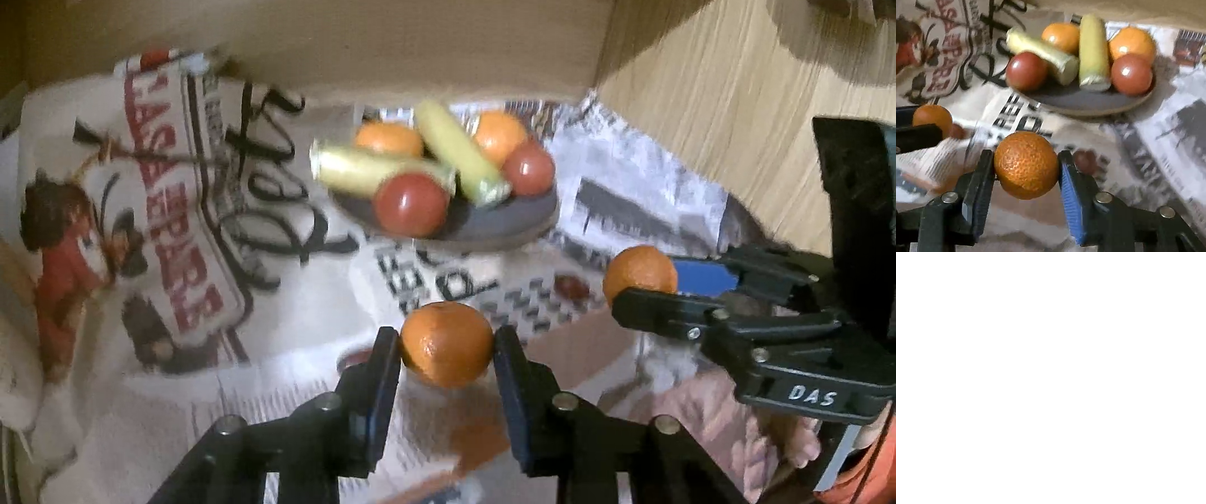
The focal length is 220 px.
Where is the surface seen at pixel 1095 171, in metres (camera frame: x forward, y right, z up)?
(0.188, 0.040, -0.041)

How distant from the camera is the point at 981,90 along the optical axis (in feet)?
0.93

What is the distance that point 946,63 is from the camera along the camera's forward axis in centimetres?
34.6

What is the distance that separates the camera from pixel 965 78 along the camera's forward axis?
30.8 cm

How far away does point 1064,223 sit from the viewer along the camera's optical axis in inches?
6.14

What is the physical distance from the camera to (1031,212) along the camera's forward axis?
165 millimetres

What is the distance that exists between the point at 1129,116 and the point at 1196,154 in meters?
0.09

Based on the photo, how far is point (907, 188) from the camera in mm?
177

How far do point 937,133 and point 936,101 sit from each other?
0.16 metres

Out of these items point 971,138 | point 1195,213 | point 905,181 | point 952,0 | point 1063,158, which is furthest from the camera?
point 952,0

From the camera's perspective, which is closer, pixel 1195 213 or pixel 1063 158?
pixel 1063 158

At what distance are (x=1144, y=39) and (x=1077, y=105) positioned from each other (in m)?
0.12

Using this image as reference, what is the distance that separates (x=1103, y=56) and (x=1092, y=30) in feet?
0.14

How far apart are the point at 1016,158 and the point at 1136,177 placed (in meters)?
0.12

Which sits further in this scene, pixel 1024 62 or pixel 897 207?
pixel 1024 62

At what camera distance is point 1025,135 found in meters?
0.11

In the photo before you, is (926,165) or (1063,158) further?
(926,165)

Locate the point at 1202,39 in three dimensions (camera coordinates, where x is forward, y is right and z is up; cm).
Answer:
(29.6, 27.8, 14.4)

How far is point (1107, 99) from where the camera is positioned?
238mm

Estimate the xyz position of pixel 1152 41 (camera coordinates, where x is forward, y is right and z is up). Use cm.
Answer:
(23.6, 13.1, 10.1)

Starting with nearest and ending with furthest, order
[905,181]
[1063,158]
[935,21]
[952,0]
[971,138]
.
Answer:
[1063,158], [905,181], [971,138], [952,0], [935,21]

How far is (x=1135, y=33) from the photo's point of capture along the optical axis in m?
0.24

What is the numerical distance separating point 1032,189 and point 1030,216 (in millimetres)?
73
